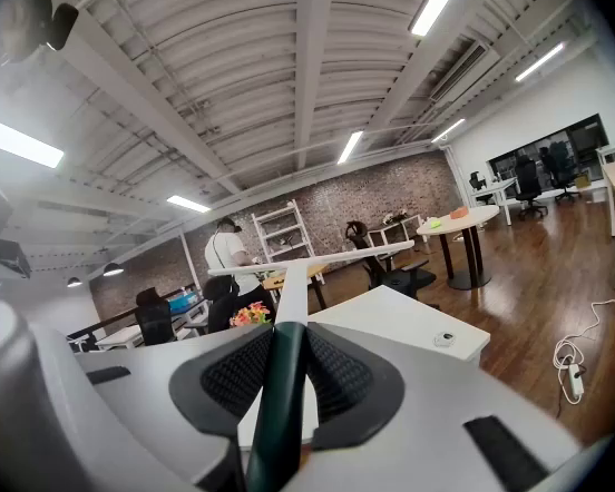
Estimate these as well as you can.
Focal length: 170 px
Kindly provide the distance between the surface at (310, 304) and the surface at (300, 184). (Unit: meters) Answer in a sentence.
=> It's about 2.86 m.
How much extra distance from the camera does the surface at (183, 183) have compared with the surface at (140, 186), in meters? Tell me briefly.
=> Around 0.61 m deeper.
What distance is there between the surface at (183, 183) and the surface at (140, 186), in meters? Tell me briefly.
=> 0.80 m
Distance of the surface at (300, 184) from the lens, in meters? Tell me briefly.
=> 4.09 m, roughly.
